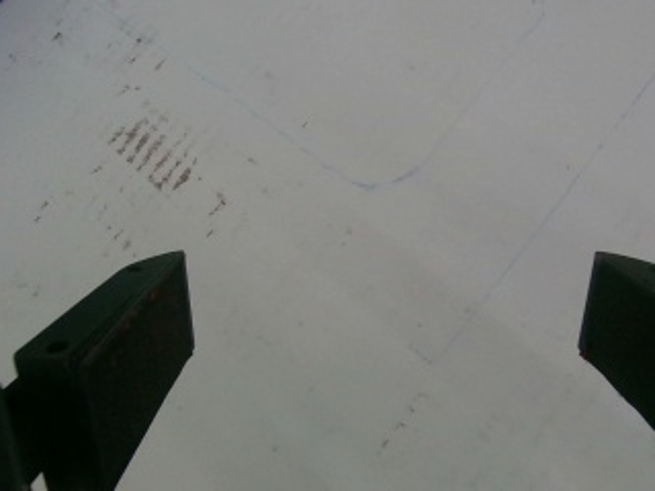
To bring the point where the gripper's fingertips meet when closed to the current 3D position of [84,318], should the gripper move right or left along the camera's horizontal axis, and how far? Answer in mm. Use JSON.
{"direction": "left", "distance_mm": 50}

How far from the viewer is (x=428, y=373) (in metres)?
0.222

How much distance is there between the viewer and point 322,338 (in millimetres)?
239

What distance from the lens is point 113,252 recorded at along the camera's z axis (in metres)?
0.286

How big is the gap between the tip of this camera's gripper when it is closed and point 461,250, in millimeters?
135

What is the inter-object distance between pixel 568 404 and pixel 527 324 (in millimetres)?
40

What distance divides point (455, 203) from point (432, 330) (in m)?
0.070

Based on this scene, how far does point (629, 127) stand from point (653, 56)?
47 millimetres

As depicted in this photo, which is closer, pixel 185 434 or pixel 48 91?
pixel 185 434

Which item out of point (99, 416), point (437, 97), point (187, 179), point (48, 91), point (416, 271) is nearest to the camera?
point (99, 416)

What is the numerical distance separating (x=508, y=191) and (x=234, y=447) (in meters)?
0.200

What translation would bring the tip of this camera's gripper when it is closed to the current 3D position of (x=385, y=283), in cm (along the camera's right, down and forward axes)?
(1.9, 1.4, 12.7)

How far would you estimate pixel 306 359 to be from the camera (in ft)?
0.782

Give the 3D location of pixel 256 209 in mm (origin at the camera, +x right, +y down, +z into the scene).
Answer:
(-42, -22, 270)

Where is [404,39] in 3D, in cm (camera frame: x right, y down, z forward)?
(4.9, -13.0, 27.7)

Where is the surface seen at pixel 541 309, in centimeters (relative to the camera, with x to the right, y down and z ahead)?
(10.6, 3.2, 21.7)

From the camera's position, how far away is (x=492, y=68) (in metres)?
0.258

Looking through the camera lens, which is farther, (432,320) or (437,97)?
(437,97)

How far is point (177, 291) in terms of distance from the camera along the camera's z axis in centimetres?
8.9

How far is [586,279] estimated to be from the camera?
215 mm

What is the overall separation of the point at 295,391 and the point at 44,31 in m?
0.345

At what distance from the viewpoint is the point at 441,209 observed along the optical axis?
0.243 metres

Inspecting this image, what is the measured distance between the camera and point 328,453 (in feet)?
0.732

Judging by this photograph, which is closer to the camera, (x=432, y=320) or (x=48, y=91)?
(x=432, y=320)

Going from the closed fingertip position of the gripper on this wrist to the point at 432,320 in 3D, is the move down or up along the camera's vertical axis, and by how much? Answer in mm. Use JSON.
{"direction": "down", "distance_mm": 32}

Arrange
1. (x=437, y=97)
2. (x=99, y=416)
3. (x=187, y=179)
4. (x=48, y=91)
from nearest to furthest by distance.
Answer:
1. (x=99, y=416)
2. (x=437, y=97)
3. (x=187, y=179)
4. (x=48, y=91)

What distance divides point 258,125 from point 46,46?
8.04 inches
